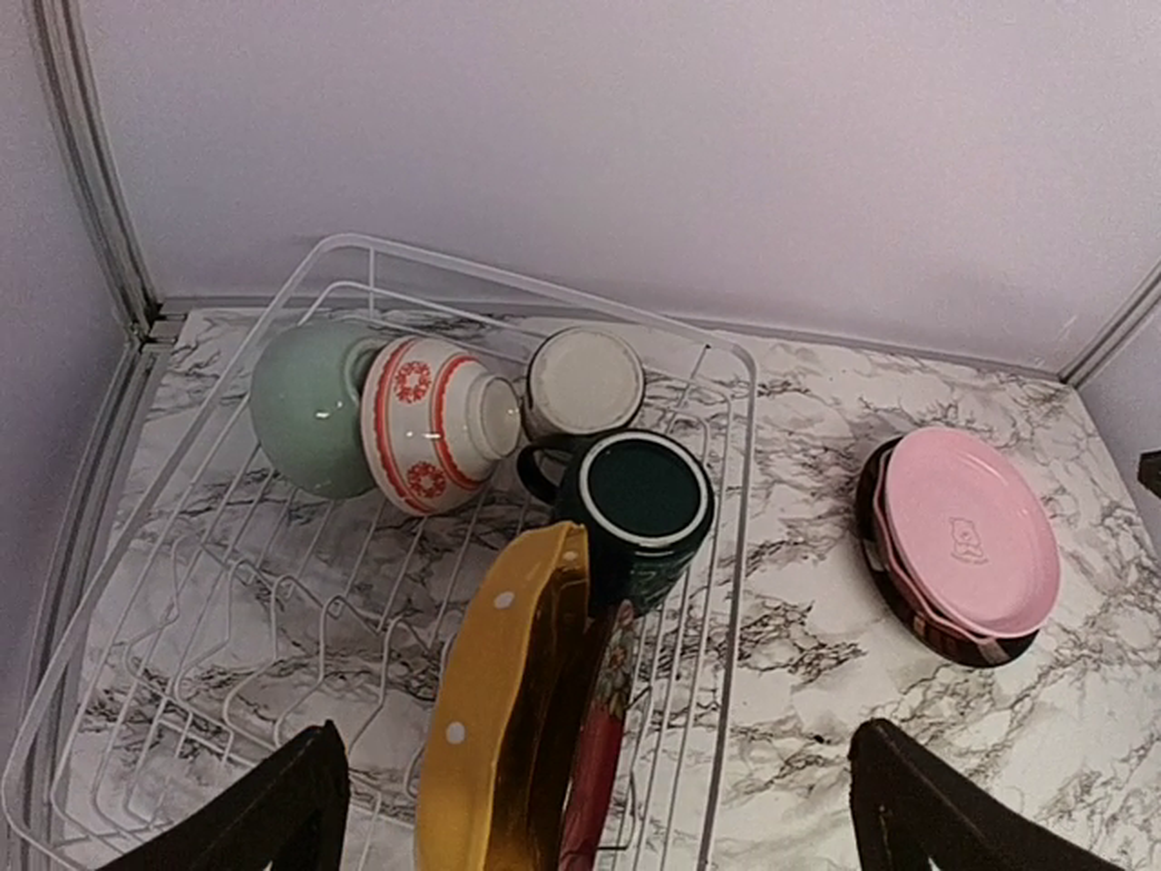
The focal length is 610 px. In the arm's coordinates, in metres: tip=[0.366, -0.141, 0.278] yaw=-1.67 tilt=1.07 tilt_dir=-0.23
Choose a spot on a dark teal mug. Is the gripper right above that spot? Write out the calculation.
Dark teal mug: at (639, 490)
Where the gripper would land: (528, 802)
Gap right in the image ~ 0.059 m
Gap up in the image ~ 0.159 m
Image right, in the arm's axes = (cos(yaw), sin(yaw)) = (cos(-1.67), sin(-1.67)) = (-0.099, -0.995)
Image up, in the arm's axes = (-sin(yaw), cos(yaw)) = (0.995, -0.099)
Move = gap right * image right + gap up * image up = 0.059 * (-0.099, -0.995) + 0.159 * (0.995, -0.099) = (0.152, -0.074) m
Goal = tip + move = (0.366, -0.141) + (0.152, -0.074) = (0.518, -0.215) m
Distance to move = sqrt(0.152**2 + (-0.074)**2) = 0.169 m
Lined up (within 0.02 m)? 0.169 >= 0.02, so no
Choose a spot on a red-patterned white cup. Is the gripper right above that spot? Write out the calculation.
Red-patterned white cup: at (438, 416)
Where the gripper would land: (528, 802)
Gap right in the image ~ -0.051 m
Gap up in the image ~ 0.202 m
Image right, in the arm's axes = (cos(yaw), sin(yaw)) = (cos(-1.67), sin(-1.67)) = (-0.099, -0.995)
Image up, in the arm's axes = (-sin(yaw), cos(yaw)) = (0.995, -0.099)
Move = gap right * image right + gap up * image up = -0.051 * (-0.099, -0.995) + 0.202 * (0.995, -0.099) = (0.206, 0.031) m
Goal = tip + move = (0.366, -0.141) + (0.206, 0.031) = (0.572, -0.110) m
Distance to move = sqrt(0.206**2 + 0.031**2) = 0.208 m
Lined up (within 0.02 m)? 0.208 >= 0.02, so no
